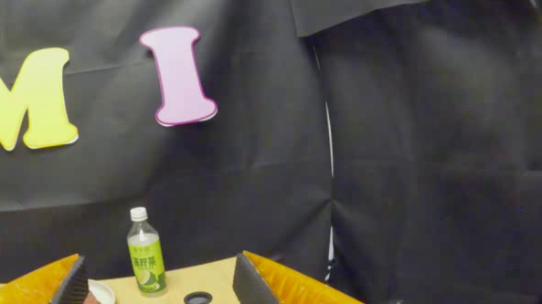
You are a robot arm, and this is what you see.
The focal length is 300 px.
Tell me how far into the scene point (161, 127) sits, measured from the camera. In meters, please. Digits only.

0.704

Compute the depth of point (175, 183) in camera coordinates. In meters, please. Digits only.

0.738

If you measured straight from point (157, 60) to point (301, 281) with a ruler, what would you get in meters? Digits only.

0.722

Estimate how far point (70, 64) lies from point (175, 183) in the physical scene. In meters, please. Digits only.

0.463

